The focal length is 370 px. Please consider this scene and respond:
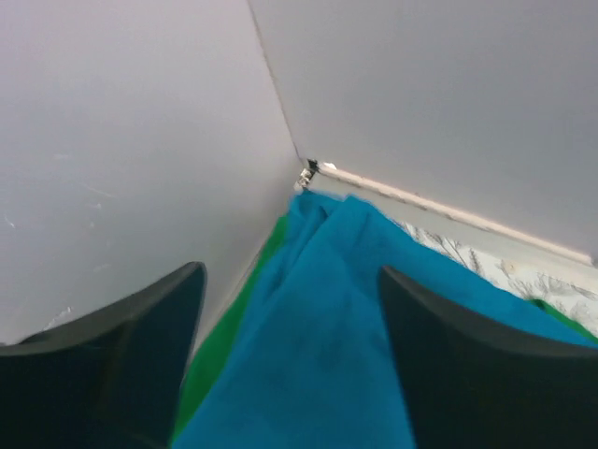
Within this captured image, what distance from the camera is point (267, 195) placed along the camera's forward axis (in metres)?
0.341

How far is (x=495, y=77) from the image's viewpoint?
0.196 metres

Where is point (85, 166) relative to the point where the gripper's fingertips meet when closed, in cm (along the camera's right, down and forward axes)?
(-10.3, -4.9, 3.4)

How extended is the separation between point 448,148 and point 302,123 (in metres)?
0.126

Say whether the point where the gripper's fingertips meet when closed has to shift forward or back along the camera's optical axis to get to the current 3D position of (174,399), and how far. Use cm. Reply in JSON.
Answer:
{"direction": "back", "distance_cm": 3.5}

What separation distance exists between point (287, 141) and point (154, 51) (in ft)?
0.541

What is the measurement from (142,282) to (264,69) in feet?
0.588

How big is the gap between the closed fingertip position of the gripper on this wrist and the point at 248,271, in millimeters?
171

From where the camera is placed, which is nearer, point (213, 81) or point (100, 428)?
point (100, 428)

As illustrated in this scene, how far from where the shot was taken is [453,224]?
0.982 feet

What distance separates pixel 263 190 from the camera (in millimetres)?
332

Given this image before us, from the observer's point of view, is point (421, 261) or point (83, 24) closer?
point (83, 24)

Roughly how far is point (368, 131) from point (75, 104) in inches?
7.86

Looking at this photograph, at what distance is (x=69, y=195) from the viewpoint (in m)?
0.181

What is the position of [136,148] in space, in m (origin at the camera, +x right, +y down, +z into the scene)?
(-0.087, -0.045, 0.205)

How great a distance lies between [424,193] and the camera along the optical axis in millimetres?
312

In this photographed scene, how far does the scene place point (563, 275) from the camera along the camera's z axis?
25.7cm

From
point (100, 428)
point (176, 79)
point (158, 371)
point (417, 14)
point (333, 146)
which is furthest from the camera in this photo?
point (333, 146)

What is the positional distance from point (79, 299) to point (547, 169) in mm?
291

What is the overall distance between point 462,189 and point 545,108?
94mm

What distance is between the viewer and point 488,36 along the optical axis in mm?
181

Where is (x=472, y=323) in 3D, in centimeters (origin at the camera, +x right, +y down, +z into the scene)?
(4.2, 2.2, 8.5)

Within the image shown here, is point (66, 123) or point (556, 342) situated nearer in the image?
point (556, 342)

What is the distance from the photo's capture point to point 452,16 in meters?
0.181

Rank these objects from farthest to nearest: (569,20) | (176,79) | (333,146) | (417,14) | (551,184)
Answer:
(333,146) → (551,184) → (176,79) → (417,14) → (569,20)

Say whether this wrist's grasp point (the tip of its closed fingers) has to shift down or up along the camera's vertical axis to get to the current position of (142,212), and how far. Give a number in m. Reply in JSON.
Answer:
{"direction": "up", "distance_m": 0.027}

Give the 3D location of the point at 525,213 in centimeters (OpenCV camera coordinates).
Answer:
(17.3, -1.0, 26.9)
